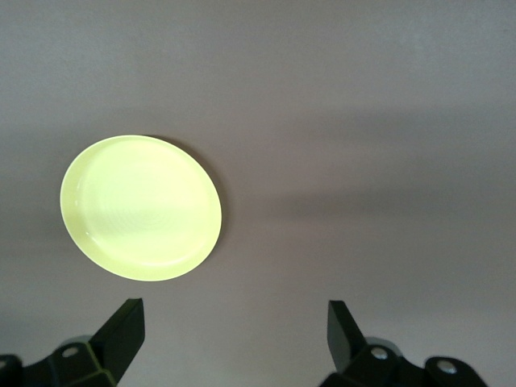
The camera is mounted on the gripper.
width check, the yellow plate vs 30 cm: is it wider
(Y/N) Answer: N
